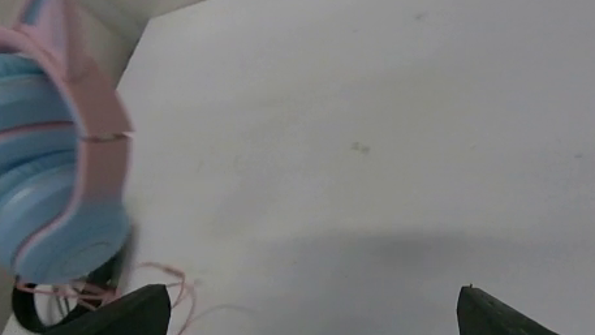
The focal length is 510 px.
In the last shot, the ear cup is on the left.
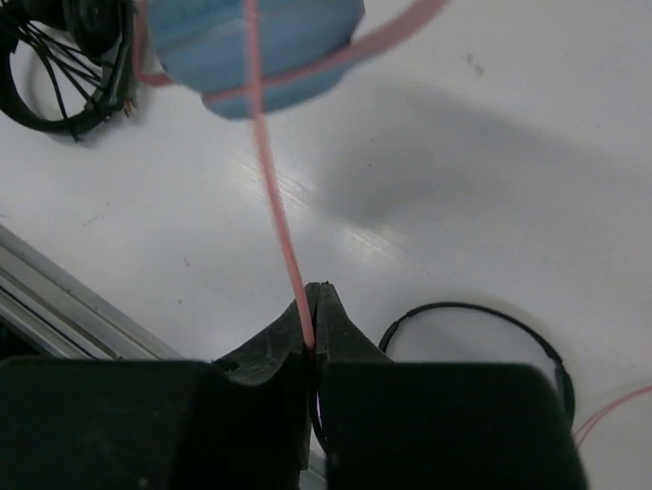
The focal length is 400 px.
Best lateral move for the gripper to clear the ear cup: right.
